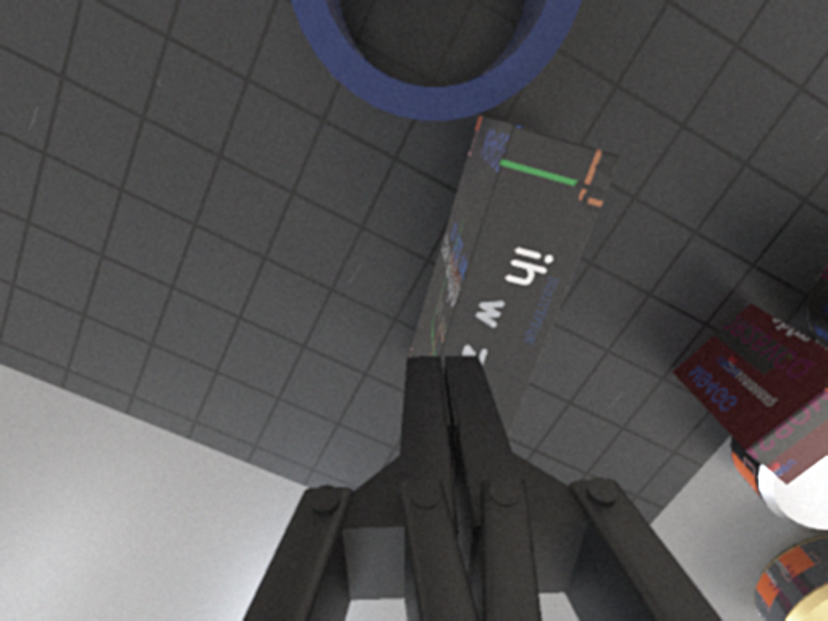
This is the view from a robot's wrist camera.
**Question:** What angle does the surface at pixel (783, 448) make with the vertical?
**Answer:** Roughly 90°.

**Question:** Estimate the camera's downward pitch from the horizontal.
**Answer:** Roughly 68°.

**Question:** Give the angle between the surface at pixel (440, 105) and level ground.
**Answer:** Roughly 0°.

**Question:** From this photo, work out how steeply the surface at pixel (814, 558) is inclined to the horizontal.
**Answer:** Roughly 90°.

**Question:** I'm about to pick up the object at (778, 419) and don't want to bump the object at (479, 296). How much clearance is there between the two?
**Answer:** Roughly 103 mm.

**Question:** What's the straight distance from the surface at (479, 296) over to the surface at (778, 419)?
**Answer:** Roughly 141 mm.

